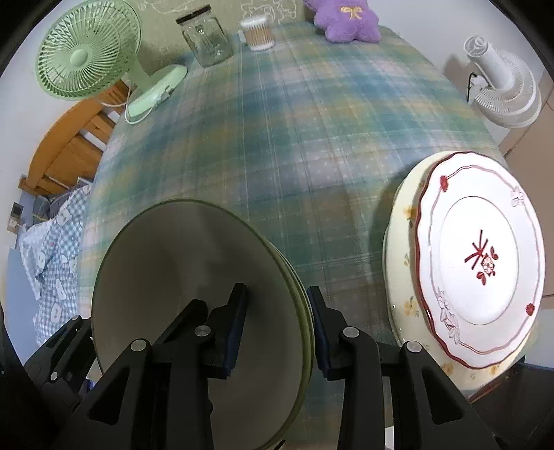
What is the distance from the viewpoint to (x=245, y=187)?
0.215 meters

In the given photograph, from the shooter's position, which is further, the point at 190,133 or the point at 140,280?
the point at 190,133

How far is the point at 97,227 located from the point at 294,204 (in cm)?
32.1

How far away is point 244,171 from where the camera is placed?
221mm

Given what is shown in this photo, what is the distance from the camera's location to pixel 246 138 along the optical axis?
0.769ft

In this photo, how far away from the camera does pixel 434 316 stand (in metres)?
0.102

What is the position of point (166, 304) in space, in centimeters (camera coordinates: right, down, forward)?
(-7.4, 4.5, 12.5)

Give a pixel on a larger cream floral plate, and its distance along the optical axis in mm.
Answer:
(402, 270), 122 mm

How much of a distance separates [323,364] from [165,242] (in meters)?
0.103

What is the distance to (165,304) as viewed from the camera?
0.125 meters

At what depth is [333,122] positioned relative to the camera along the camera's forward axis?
0.216m

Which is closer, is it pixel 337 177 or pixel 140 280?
pixel 140 280

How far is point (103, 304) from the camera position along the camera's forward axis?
0.311ft

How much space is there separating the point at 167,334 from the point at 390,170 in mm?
229

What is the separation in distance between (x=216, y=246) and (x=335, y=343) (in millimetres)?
73

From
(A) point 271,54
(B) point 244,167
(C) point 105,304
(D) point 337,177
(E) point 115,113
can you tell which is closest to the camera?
(C) point 105,304

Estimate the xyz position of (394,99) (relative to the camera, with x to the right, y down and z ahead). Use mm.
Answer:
(159, -184, 209)

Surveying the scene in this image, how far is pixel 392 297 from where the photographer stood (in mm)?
120
